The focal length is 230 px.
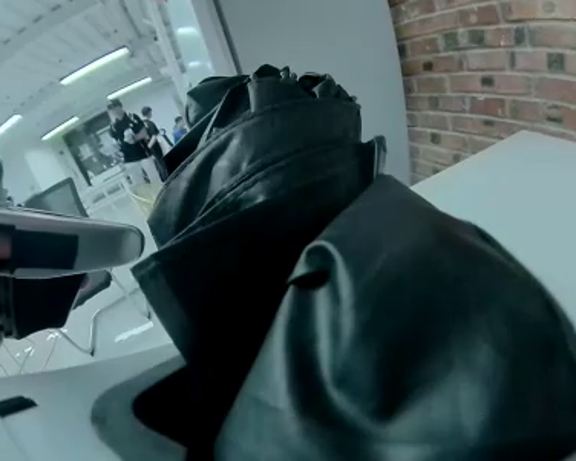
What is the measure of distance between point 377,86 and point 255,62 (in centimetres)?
35.8

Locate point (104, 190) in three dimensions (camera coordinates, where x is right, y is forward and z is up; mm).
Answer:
(-1918, 2029, 409)

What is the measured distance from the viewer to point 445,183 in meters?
0.308

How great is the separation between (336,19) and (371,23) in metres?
0.120

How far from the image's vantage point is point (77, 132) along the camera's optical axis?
3.125 meters

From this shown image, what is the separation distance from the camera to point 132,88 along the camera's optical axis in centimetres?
321.3

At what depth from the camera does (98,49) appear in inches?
97.69

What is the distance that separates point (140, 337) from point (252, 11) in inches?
63.79

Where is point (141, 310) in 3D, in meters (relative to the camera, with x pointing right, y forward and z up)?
(-0.998, 1.387, -0.551)

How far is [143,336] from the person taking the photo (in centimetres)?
120.8

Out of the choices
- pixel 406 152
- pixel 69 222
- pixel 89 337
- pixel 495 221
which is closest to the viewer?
pixel 69 222

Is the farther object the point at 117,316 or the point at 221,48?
the point at 117,316

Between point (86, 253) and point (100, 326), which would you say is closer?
point (86, 253)

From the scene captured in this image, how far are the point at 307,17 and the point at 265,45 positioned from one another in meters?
0.131

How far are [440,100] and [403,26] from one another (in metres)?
0.260

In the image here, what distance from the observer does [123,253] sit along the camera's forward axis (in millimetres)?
130

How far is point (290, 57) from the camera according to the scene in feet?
1.468

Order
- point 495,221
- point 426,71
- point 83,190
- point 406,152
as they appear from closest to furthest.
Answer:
point 495,221 → point 426,71 → point 406,152 → point 83,190

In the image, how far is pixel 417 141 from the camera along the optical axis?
0.730 m

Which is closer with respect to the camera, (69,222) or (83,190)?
(69,222)

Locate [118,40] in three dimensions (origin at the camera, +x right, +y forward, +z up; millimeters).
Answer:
(-2735, 2560, 3055)

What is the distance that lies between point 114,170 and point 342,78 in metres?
2.408

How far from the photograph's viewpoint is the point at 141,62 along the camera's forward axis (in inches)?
119.75
